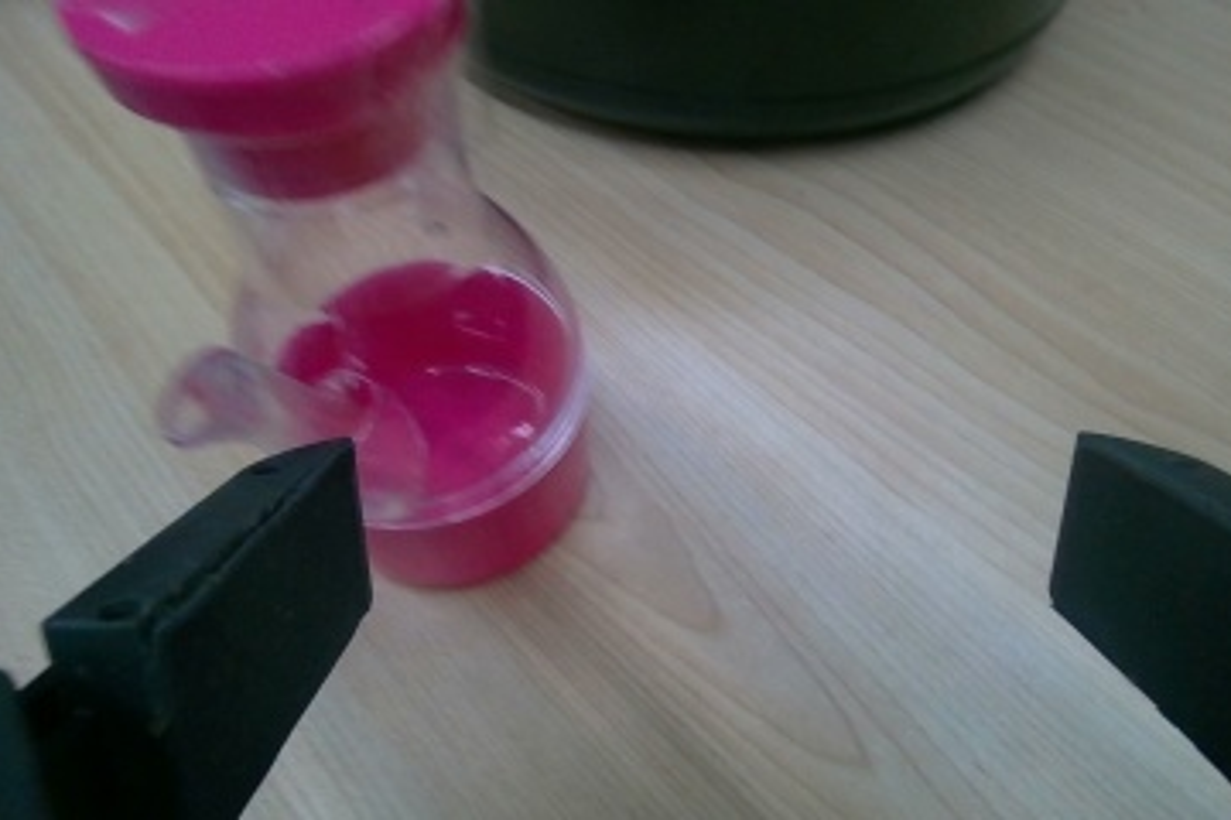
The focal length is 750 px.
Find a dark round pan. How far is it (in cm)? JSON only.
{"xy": [753, 56], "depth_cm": 20.7}
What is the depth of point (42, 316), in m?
0.20
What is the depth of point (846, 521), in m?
0.17
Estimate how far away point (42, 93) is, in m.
0.25
